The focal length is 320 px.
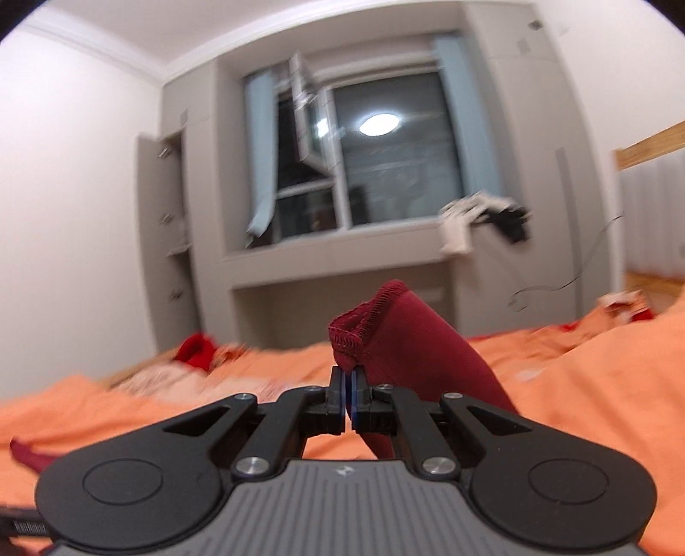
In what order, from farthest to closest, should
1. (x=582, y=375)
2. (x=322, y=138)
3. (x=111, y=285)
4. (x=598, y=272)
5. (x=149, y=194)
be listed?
1. (x=322, y=138)
2. (x=149, y=194)
3. (x=111, y=285)
4. (x=598, y=272)
5. (x=582, y=375)

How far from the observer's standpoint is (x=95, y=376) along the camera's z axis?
4.417 feet

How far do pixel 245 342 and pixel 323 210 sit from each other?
1.123 m

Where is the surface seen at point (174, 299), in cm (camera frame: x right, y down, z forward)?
(-121.5, -0.6, 201.5)

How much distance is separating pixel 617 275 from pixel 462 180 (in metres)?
1.356

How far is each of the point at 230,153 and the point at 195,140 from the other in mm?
268

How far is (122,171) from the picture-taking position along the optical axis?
5.098 feet

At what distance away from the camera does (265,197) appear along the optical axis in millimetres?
2030

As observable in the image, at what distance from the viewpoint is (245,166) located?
6.837 ft

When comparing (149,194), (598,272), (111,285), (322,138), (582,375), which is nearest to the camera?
(582,375)

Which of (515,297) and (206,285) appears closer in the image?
(515,297)

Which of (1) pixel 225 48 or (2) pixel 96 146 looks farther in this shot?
(1) pixel 225 48

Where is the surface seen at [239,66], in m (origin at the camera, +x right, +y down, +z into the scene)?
(-0.831, -1.809, 1.871)

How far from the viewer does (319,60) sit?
198.0 cm

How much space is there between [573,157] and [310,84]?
1.857 metres

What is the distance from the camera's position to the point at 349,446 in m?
0.400

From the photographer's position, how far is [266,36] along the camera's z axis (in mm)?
1590

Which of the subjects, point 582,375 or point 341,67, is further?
point 341,67

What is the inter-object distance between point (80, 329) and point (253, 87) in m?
2.092

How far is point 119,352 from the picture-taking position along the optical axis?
1537 mm

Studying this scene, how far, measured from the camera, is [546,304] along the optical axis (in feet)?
4.586

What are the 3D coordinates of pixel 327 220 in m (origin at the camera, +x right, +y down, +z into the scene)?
(-0.148, -0.593, 2.343)

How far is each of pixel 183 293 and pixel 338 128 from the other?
173.8 centimetres
